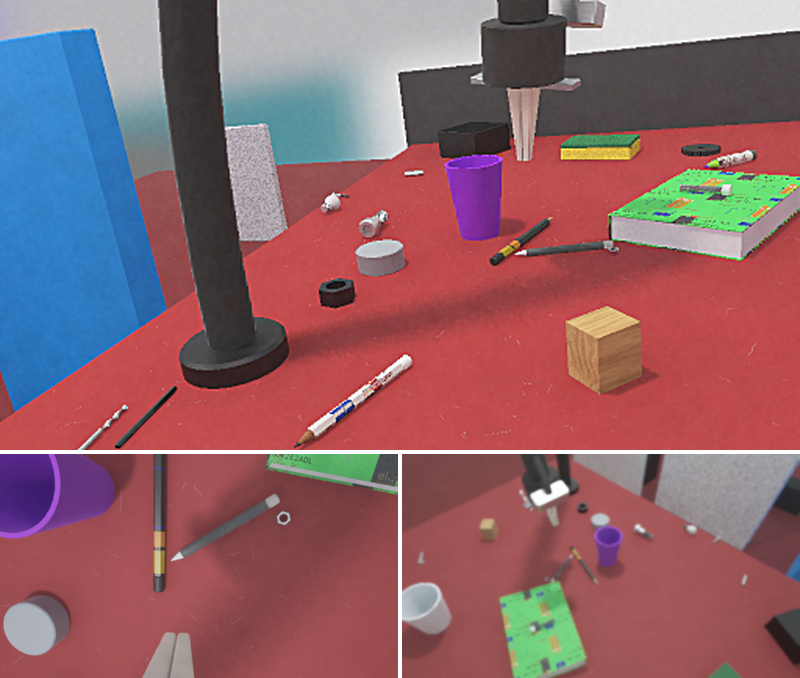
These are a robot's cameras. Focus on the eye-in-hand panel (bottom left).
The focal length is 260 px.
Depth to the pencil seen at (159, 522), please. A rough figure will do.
The pencil seen at (159, 522) sits about 9 in away.
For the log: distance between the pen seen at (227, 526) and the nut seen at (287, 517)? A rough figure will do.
My estimate is 2 in.
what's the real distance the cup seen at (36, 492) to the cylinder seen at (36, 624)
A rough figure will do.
approx 5 in
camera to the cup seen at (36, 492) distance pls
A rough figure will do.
8 in, roughly.
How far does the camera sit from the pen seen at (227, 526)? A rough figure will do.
I'd estimate 9 in.
